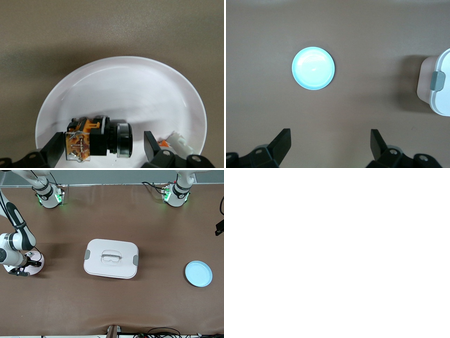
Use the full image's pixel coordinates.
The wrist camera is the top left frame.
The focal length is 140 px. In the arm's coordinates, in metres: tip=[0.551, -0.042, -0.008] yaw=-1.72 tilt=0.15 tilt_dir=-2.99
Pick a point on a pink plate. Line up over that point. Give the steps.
Pink plate: at (140, 84)
Spot straight below the gripper: (103, 133)
Offset right in the image ~ 0.042 m
Offset up in the image ~ 0.062 m
Image right, in the arm's axes = (cos(yaw), sin(yaw)) = (cos(-1.72), sin(-1.72)) = (-0.149, -0.989)
Image up, in the arm's axes = (-sin(yaw), cos(yaw)) = (0.989, -0.149)
Move = offset right * image right + offset up * image up = 0.042 * (-0.149, -0.989) + 0.062 * (0.989, -0.149) = (0.055, -0.051) m
New position = tip + move = (0.551, -0.042) + (0.055, -0.051) = (0.606, -0.093) m
Distance to move = sqrt(0.055**2 + (-0.051)**2) = 0.075 m
Lined up to begin with (within 0.02 m)? 0.075 >= 0.02, so no
